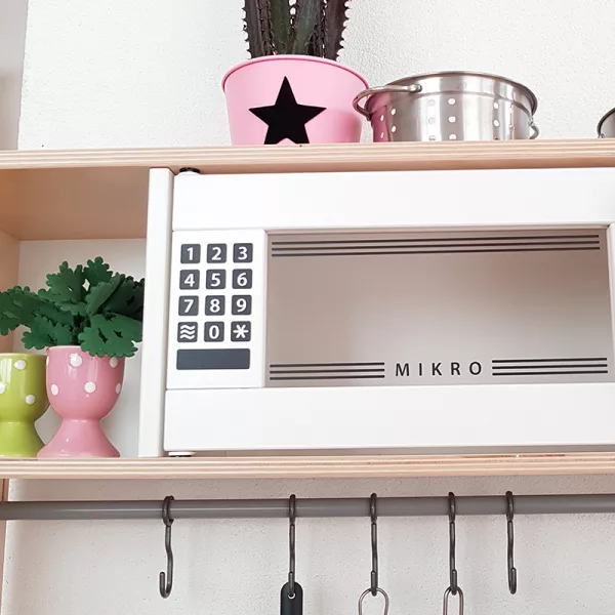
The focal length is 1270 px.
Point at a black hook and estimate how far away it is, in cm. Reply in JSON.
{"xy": [510, 542], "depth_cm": 87.8}
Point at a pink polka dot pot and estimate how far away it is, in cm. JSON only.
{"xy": [82, 401], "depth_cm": 85.6}
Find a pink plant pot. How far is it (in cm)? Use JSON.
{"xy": [292, 101], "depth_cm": 85.9}
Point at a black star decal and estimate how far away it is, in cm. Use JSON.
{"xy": [286, 117], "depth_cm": 85.9}
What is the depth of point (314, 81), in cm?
86.2
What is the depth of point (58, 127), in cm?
101.9
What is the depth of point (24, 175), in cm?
83.5
